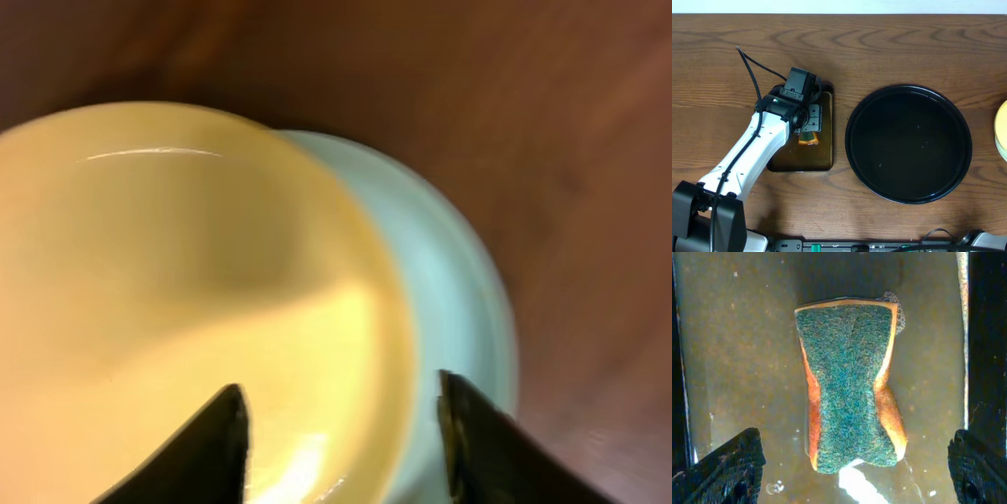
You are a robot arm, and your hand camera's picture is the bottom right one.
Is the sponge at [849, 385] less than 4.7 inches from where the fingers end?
yes

